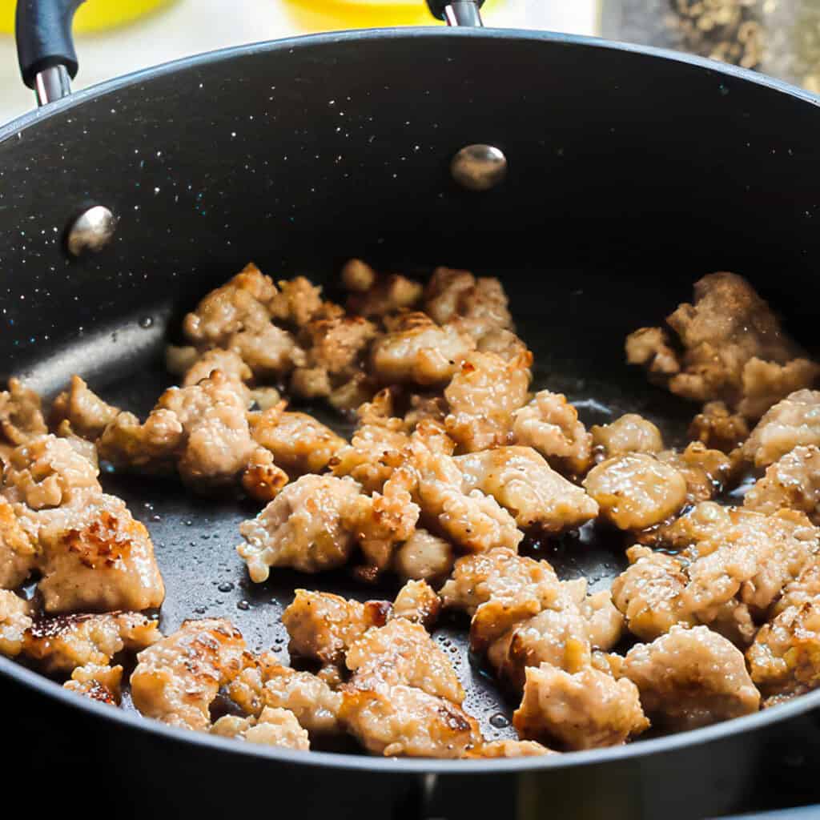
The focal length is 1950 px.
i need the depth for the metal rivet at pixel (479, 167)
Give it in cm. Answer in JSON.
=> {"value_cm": 57.7}
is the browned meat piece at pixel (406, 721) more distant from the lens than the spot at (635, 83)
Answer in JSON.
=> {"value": false}
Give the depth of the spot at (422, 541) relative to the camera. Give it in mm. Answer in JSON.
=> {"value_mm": 499}
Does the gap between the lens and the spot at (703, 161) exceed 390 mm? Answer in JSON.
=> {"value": true}
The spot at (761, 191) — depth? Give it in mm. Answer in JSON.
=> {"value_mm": 555}
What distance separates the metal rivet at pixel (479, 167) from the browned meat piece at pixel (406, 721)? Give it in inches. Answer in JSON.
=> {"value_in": 7.8}
